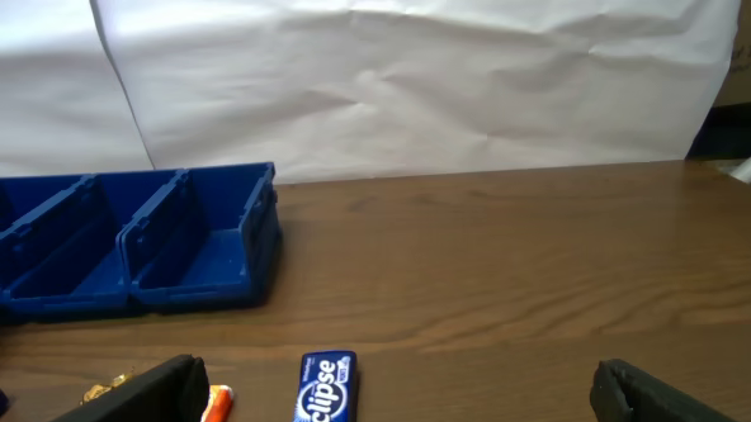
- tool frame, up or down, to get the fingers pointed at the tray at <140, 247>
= down
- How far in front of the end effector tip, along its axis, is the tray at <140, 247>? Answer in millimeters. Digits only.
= 223
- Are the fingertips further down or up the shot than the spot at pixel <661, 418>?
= up
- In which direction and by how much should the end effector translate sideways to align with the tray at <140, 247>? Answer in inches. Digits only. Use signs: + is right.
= -8.9
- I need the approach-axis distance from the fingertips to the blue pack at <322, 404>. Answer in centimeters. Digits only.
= 10.5
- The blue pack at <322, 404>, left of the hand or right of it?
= left
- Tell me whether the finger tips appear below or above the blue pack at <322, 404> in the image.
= above
